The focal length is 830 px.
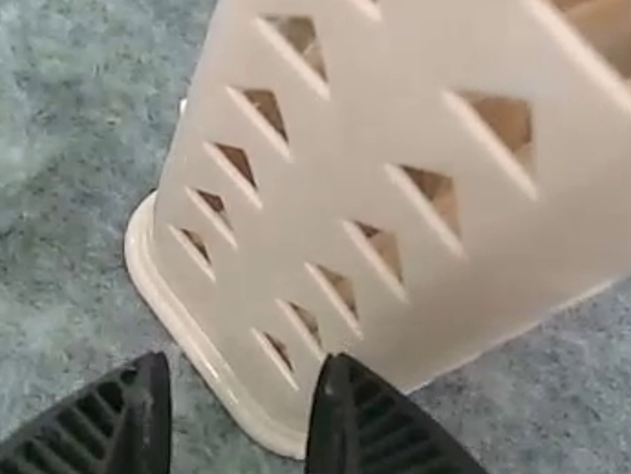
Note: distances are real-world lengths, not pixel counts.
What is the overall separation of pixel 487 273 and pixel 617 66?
1.30 inches

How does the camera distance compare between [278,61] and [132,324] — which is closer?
[278,61]

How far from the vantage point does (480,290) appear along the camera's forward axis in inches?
4.28

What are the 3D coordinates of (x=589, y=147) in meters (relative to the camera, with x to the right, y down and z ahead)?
(0.027, -0.009, 0.086)

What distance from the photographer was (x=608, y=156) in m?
0.09

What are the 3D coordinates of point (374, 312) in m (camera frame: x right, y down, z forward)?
(0.009, 0.011, 0.125)

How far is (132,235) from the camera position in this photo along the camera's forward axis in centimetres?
17.2

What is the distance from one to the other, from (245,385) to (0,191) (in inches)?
2.56

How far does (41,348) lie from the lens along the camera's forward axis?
157 millimetres

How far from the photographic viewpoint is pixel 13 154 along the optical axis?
17.2cm

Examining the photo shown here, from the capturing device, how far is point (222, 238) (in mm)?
146

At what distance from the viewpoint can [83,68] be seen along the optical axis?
18.8 cm

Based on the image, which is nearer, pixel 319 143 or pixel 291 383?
pixel 319 143

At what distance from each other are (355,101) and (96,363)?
0.276 ft

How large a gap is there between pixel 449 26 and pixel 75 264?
0.10 metres

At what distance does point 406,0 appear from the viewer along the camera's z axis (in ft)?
0.30

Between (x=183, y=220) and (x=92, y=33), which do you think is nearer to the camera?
(x=183, y=220)
